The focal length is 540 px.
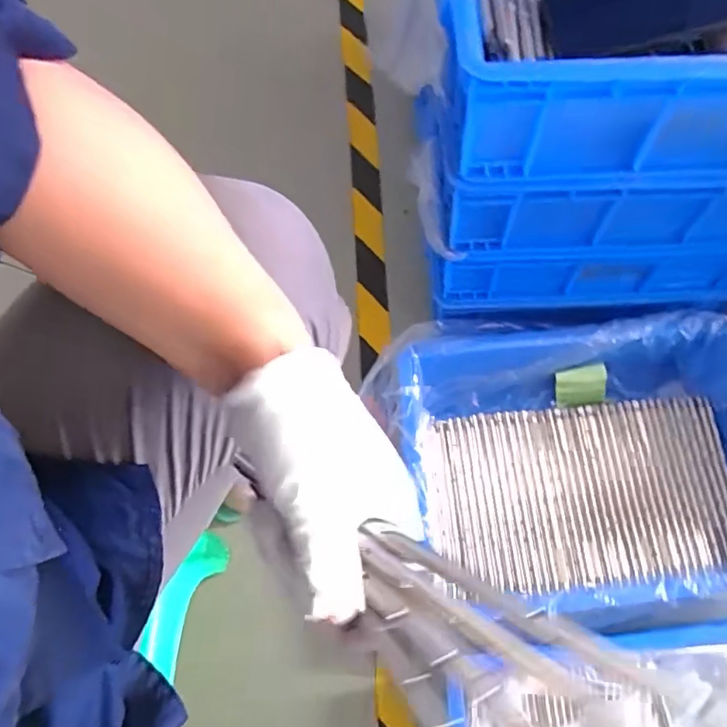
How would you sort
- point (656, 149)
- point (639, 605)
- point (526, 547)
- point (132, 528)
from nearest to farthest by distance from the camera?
point (132, 528) → point (656, 149) → point (639, 605) → point (526, 547)

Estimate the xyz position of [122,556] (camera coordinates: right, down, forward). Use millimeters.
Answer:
(-152, 126, 355)

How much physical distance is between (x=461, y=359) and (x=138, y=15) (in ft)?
4.152

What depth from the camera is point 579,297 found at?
634 mm

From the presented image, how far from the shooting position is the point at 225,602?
63.9 centimetres

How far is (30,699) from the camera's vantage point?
0.247 metres

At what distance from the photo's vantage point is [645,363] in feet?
2.152

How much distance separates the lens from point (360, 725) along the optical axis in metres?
0.570

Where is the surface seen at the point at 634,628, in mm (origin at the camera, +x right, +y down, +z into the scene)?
(283, 279, 513)

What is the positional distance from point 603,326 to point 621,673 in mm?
378

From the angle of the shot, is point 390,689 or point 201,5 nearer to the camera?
point 390,689

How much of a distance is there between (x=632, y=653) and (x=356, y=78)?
0.964 meters

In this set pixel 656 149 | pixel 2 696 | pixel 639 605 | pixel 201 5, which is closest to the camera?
pixel 2 696

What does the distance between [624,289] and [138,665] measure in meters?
0.600

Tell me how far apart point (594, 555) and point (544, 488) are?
0.094 meters

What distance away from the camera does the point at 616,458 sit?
61.6 cm

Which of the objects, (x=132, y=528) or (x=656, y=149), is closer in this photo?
(x=132, y=528)

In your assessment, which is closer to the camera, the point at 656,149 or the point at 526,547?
the point at 656,149

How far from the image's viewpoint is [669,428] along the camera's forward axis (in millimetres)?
621

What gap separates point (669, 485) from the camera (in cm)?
59.2

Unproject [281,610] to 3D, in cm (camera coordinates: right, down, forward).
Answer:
(-9.5, 29.7, 63.3)

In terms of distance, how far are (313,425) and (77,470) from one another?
0.185 m

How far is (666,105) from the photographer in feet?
1.257
